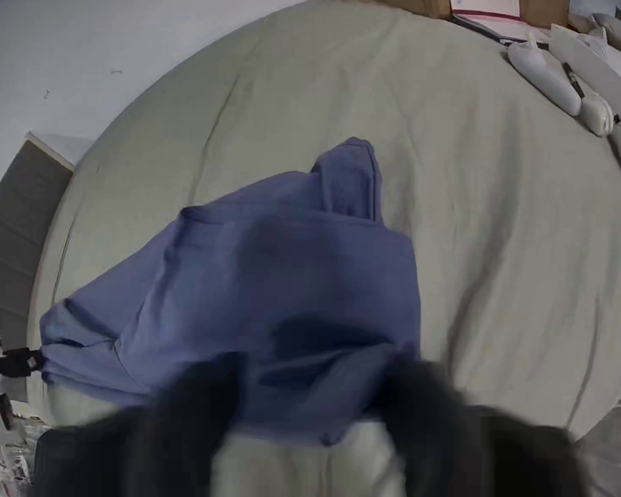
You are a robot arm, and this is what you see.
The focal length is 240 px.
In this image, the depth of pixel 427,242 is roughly 14 centimetres.
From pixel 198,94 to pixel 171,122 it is 8 centimetres.
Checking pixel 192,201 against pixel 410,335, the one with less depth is pixel 410,335.
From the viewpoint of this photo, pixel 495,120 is 16 centimetres away.
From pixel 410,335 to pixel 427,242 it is 6 centimetres.
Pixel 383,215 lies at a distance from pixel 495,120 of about 16 centimetres.
